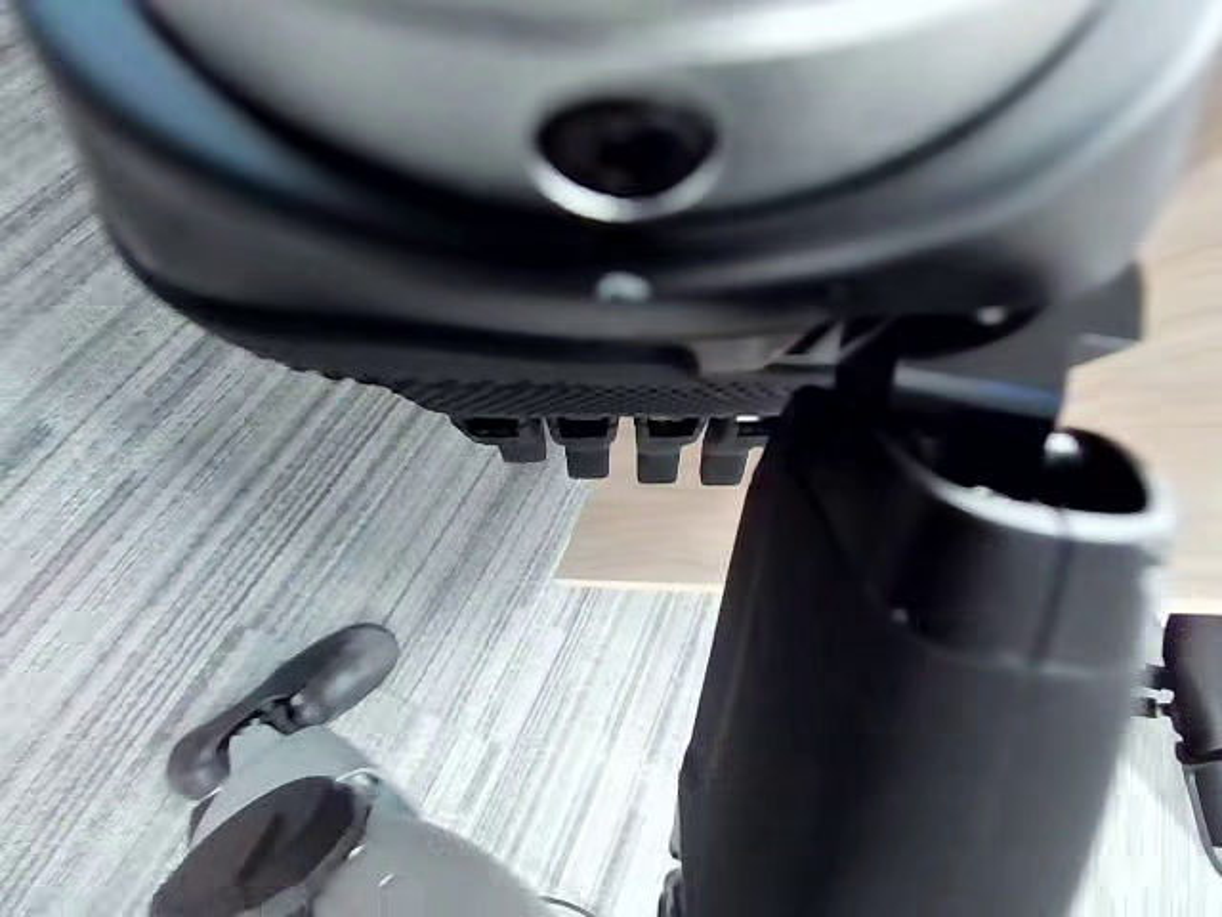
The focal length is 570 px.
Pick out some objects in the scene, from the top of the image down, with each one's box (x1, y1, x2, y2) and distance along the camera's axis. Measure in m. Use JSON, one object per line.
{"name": "black plastic part", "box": [185, 267, 1142, 445], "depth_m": 0.053}
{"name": "black plastic part", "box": [680, 392, 1169, 917], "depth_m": 0.048}
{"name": "black plastic part", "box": [548, 418, 619, 480], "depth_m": 0.132}
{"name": "black plastic part", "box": [453, 418, 548, 464], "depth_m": 0.133}
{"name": "black plastic part", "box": [166, 625, 399, 799], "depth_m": 0.515}

